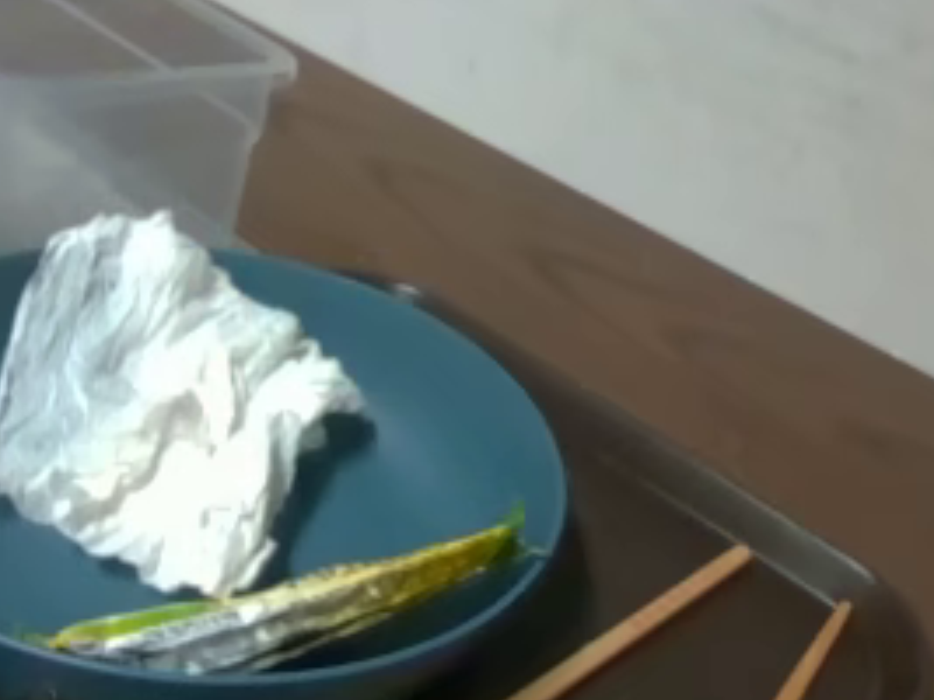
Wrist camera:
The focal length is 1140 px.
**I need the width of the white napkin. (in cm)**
10.1 cm

